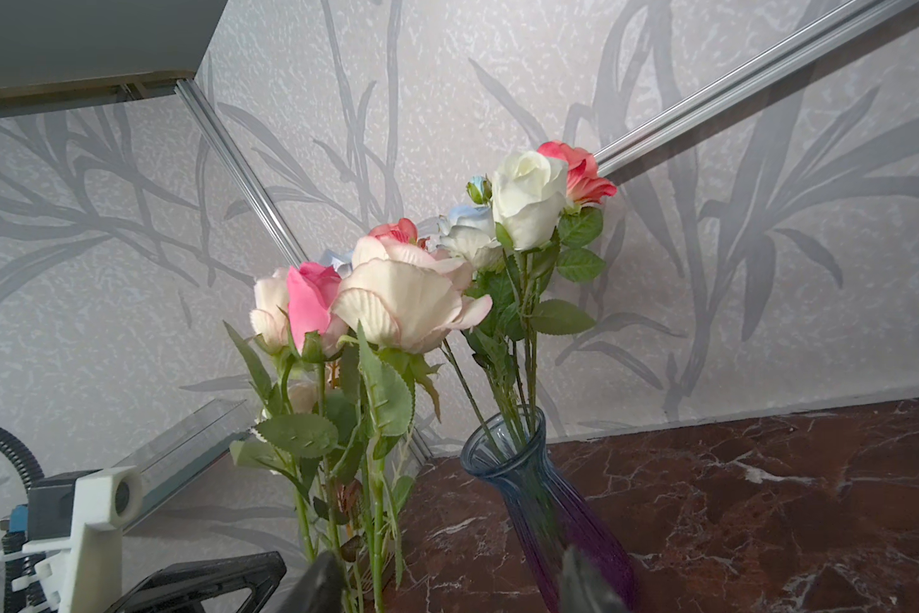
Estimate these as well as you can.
With a gradient filter shading the upper part of the frame, which of the purple vase seen at [555, 521] or the pink rose seen at [588, 187] receives heavier shading?
[A] the pink rose [B] the purple vase
A
Suppose a lens blur is added that grows stronger with distance from the camera. Which of the white rose seen at [529, 177] or the pink rose seen at [588, 187] would be less blurred?
[A] the white rose [B] the pink rose
A
In the OpenGL convention, where the camera looks down the negative z axis, which object has a z value nearer to zero, the white rose seen at [529, 177] or the pink rose seen at [588, 187]?
[A] the white rose [B] the pink rose
A
Taking the gripper as zero, is the purple vase seen at [555, 521]'s sideways error toward the camera's left or right?
[A] left [B] right
B
